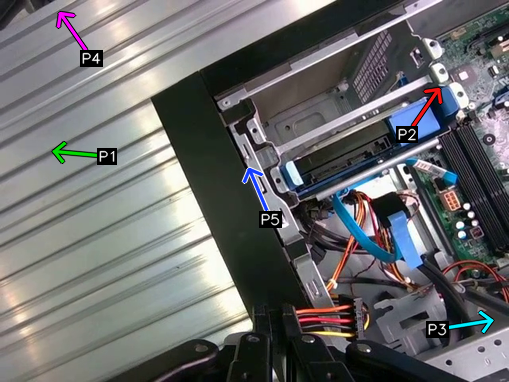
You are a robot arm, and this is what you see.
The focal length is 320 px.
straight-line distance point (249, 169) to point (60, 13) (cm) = 39.5
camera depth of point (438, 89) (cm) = 19.4
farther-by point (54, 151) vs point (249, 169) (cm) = 20.6
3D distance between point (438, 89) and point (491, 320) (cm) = 19.6
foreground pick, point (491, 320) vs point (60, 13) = point (491, 320)
